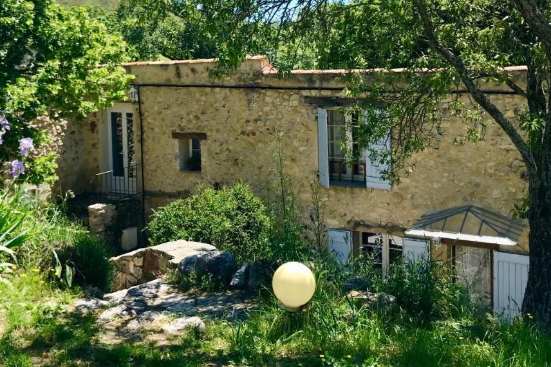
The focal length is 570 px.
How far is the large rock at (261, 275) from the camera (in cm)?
589.8
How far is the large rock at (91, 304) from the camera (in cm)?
500.0
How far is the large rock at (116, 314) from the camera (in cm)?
487.5
